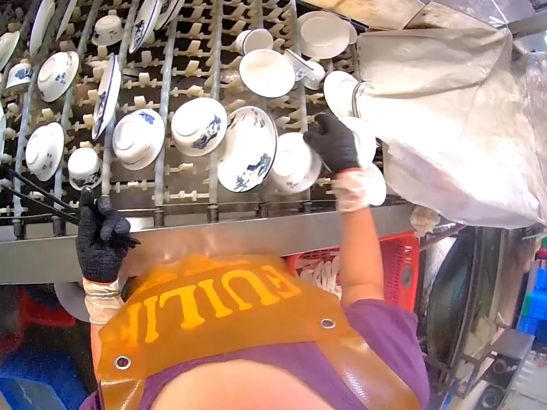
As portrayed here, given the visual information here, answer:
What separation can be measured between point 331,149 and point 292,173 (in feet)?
0.280

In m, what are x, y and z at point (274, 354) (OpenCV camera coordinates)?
(0.001, 0.112, 0.168)

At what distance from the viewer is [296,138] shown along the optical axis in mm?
479

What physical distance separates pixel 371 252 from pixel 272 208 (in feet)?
0.745

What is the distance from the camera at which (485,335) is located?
4.138ft

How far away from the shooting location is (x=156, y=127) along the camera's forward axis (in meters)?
0.391

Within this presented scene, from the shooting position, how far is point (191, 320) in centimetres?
20.4

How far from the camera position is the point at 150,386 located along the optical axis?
0.138 meters

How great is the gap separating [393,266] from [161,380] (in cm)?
93.8

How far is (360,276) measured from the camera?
1.222 feet

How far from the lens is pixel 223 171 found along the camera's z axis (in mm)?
490

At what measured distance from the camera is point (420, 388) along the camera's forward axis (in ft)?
0.492

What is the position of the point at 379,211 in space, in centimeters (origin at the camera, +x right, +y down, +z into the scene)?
(30.1, 1.7, 68.3)

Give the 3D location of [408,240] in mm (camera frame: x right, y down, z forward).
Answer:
(501, 129, 845)

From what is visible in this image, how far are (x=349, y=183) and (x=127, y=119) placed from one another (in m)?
0.392

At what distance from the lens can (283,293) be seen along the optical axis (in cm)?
25.4

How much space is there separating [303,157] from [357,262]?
208 mm
